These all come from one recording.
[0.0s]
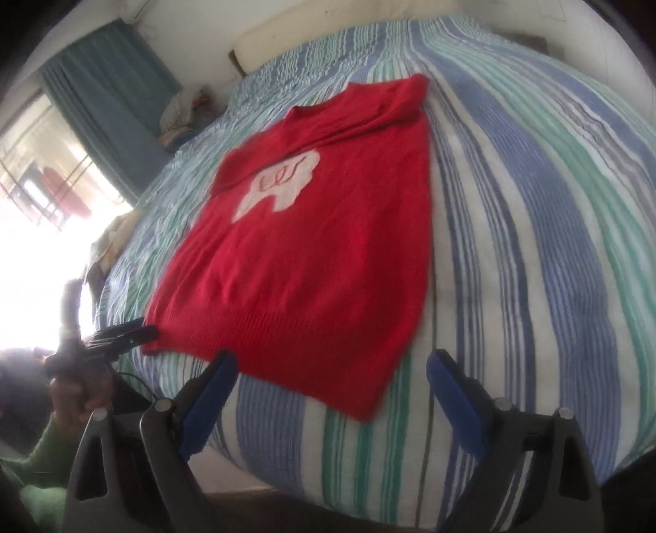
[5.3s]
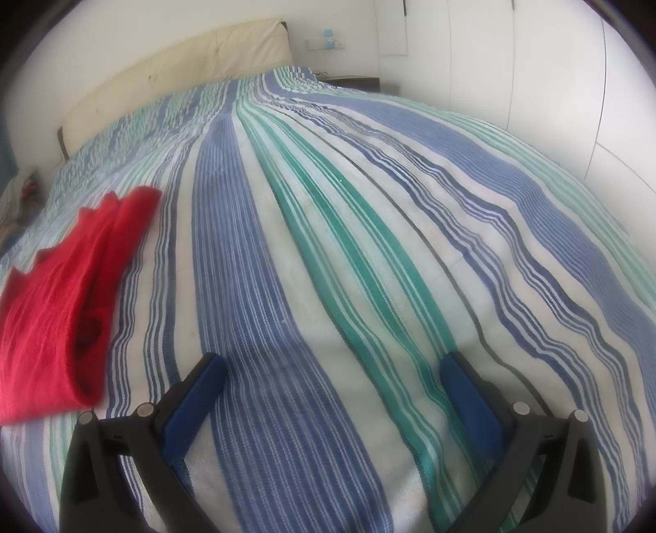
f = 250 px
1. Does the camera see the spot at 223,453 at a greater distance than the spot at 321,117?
No.
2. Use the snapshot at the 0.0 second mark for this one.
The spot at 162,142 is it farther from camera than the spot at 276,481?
Yes.
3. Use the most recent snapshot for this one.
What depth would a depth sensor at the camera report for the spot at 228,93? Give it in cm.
82.9 centimetres.
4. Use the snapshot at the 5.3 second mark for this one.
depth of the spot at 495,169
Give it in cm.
15.9 centimetres.
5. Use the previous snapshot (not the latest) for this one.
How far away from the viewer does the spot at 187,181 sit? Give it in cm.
57.0 centimetres.
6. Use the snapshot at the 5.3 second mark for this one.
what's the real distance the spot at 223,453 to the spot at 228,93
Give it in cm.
126.7 centimetres.
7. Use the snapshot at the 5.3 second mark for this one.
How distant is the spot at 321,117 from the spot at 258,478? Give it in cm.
34.7 centimetres.
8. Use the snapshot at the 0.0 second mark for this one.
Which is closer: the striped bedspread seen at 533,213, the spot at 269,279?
The striped bedspread seen at 533,213.
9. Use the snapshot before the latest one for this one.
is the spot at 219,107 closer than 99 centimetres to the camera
No.
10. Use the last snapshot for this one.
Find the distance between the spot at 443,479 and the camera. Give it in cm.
6.1 centimetres.
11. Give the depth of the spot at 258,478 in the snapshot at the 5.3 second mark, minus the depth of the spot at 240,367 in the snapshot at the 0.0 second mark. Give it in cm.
-10.5 centimetres.
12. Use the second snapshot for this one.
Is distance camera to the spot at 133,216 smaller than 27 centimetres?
Yes.
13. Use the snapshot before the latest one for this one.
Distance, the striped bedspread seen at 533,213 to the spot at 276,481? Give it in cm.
25.7 centimetres.
